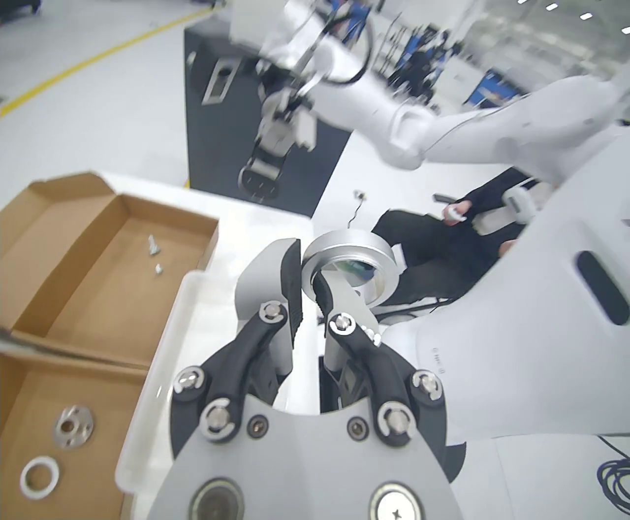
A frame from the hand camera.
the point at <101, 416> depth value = 0.325 metres
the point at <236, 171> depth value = 1.230 metres
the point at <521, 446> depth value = 1.172 metres
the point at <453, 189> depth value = 3.007 metres
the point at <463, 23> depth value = 4.000 metres
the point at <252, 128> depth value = 1.037 metres
